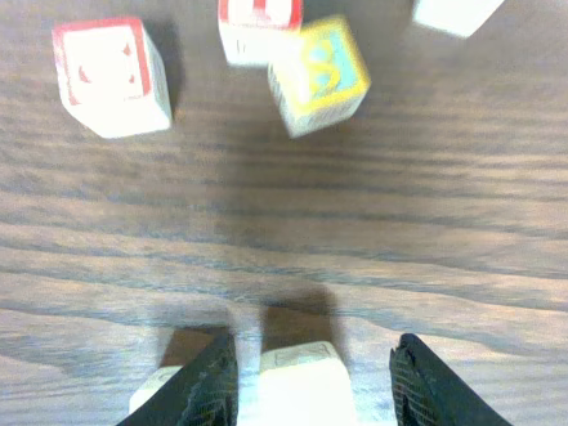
### Depth-wise, how much farther is the point at (511, 162) than the point at (259, 36)?
A) 0.012 metres
B) 0.024 metres
C) 0.049 metres
B) 0.024 metres

### At what distance from the camera does the point at (209, 295) appear?
A) 0.779 metres
B) 0.472 metres
C) 0.286 metres
D) 0.174 metres
D) 0.174 metres

### Which is nearer to the camera, would you say: the point at (65, 101) or the point at (533, 291)?
A) the point at (65, 101)
B) the point at (533, 291)
A) the point at (65, 101)

### Please report the distance between the lens and the point at (486, 380).
A) 0.047 metres
B) 0.173 metres
C) 0.090 metres
D) 0.335 metres
B) 0.173 metres

### What distance is the point at (152, 388) from the camera at?
A) 0.149 metres
B) 0.220 metres
C) 0.482 metres
D) 0.326 metres
A) 0.149 metres

